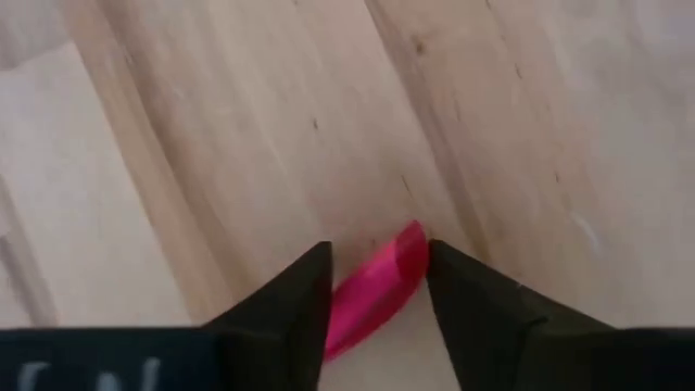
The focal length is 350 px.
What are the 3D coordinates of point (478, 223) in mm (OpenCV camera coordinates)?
(37, 7, 103)

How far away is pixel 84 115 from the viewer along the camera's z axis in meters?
0.108

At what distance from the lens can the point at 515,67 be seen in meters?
0.099

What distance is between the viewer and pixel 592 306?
102 mm

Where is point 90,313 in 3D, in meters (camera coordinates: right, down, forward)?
(-0.084, 0.037, 0.112)

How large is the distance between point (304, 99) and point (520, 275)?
8.2cm

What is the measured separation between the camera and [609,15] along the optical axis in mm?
97

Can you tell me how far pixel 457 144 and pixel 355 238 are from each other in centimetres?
4.0

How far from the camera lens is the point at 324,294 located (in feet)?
0.293

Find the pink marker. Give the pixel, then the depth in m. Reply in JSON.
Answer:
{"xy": [374, 292], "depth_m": 0.100}

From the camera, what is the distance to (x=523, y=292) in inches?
2.78

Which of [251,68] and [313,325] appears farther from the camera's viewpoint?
[251,68]

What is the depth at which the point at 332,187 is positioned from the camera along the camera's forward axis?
4.13 inches

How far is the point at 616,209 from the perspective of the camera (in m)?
0.100

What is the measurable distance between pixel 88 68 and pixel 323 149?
3.04 inches

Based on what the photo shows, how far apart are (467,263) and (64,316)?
12.7 cm

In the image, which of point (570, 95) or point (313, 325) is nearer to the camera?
point (313, 325)
